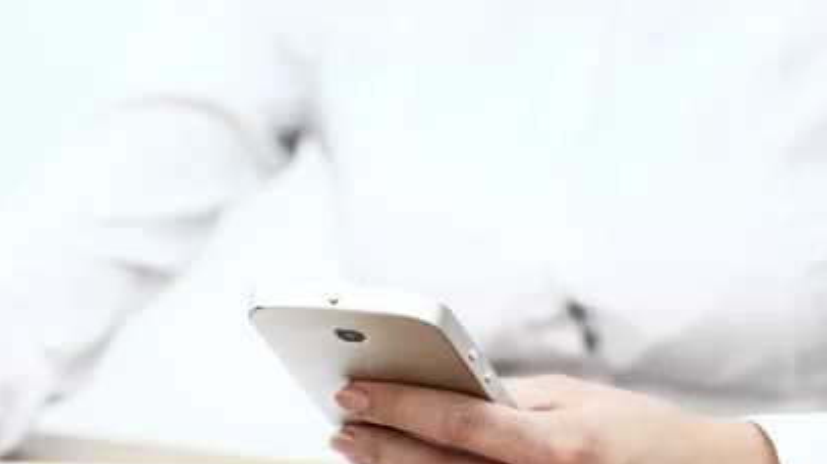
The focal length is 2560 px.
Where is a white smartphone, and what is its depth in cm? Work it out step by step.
Location: (369, 342)
Edges: (251, 320), (489, 365)
Span in pixels = sqrt((489 - 251)**2 + (365 - 320)**2) = 242 px
Real span ~ 8.8 cm
Depth = focal length * real span / span in pixels = 2560 * 8.8 / 242 = 93.1 cm
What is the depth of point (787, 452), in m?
1.024
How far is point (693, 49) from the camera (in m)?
1.327
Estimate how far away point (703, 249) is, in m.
1.309
